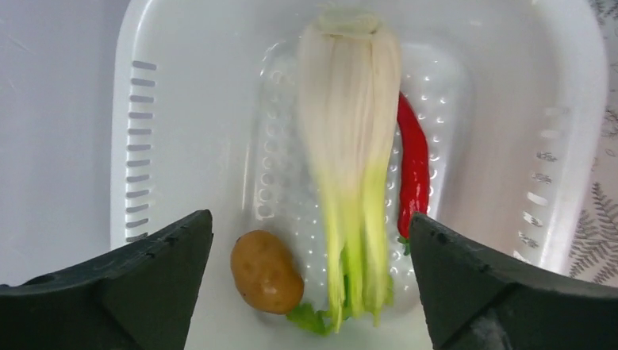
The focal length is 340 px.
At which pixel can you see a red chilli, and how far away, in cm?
(412,162), 31.1 cm

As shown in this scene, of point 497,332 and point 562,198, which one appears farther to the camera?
point 562,198

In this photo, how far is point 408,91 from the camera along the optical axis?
31.8 cm

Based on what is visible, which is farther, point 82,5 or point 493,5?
point 82,5

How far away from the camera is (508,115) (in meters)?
0.220

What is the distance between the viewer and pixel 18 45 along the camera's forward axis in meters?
0.273

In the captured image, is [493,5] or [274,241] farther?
[274,241]

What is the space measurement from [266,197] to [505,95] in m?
0.247

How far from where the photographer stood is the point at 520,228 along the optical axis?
189 millimetres

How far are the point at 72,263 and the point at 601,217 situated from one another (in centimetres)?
54.9

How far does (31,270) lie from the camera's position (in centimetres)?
35.2

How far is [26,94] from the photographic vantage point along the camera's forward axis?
0.951ft

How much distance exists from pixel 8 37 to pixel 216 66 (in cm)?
15.7

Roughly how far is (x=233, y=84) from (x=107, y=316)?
0.904 feet

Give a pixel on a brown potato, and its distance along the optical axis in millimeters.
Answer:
(265, 272), 337 millimeters

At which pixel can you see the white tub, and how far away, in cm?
(126, 138), 24.2 cm

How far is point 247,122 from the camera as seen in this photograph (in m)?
0.360

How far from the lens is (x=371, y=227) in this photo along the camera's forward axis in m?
0.269

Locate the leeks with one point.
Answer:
(347, 138)

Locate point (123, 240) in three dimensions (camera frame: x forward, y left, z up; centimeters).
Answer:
(25.7, 14.0, -5.0)

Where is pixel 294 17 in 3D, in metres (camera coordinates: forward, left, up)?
(0.291, 0.012, 0.135)
